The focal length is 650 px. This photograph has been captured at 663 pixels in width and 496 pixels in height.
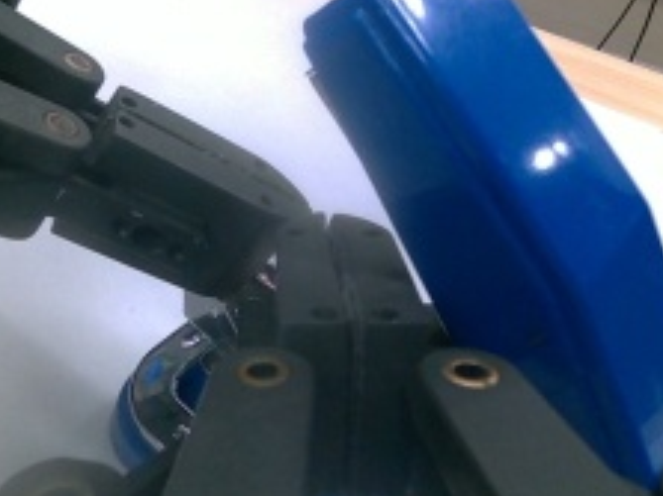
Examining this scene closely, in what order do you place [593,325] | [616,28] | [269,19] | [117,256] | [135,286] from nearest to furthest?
[593,325]
[117,256]
[135,286]
[269,19]
[616,28]

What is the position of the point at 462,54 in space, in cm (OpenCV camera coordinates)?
(1.5, -2.3, 7.6)

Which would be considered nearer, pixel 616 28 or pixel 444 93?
pixel 444 93

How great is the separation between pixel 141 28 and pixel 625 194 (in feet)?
0.81

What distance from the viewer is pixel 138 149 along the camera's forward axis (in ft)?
0.32

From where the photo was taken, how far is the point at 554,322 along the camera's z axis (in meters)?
0.07

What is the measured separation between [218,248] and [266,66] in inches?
6.66

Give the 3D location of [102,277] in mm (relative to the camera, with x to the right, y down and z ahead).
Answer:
(-62, 8, 171)

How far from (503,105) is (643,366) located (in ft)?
0.11

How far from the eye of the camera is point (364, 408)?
7.3cm

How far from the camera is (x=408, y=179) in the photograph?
7.4cm

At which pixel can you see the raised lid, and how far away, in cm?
[506, 185], 7.0 cm

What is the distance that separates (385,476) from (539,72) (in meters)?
0.05

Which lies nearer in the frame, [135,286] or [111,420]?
[111,420]

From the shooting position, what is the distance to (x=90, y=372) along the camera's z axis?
0.15 meters

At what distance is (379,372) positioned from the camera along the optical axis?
7.2 cm

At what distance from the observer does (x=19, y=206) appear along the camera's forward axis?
3.54 inches

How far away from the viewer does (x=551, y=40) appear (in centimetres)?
36.7
